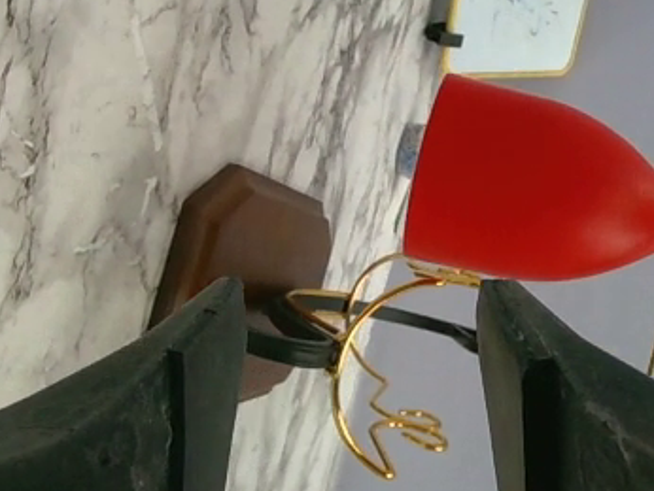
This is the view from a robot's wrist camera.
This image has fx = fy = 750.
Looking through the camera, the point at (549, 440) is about nine centimetres away.
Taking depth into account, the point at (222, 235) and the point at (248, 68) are nine centimetres apart.
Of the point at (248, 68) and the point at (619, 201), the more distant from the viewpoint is the point at (248, 68).
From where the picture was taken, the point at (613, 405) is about eight centimetres away.
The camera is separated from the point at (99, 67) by twenty-eight centimetres.
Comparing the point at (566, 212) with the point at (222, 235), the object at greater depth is the point at (222, 235).
